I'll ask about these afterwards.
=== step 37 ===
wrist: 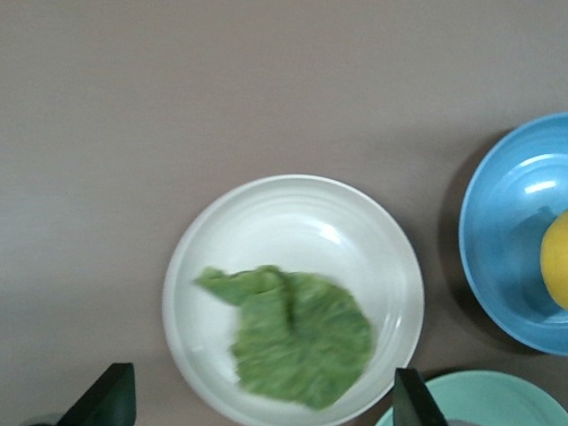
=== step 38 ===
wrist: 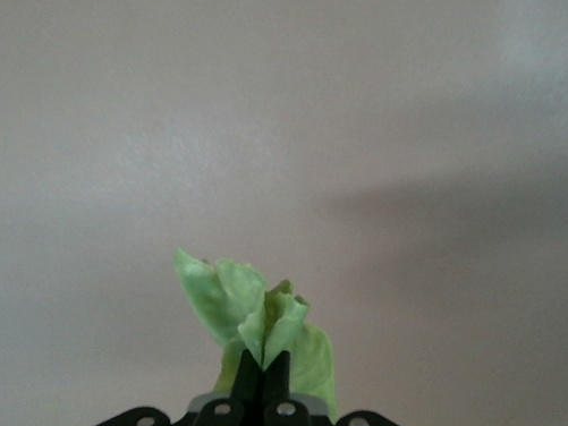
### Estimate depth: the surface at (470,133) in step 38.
Around 346 millimetres.

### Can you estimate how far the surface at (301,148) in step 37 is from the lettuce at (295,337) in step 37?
The distance is about 150 millimetres.

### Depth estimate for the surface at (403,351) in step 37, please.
Its depth is about 335 millimetres.

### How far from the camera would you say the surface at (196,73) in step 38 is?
Looks like 361 millimetres.

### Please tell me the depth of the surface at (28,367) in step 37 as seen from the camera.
343 millimetres, roughly.

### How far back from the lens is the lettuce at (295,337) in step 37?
The camera is 339 millimetres from the lettuce at (295,337) in step 37.

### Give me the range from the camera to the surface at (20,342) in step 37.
343 millimetres from the camera.

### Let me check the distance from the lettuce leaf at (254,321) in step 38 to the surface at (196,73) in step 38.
My estimate is 268 millimetres.

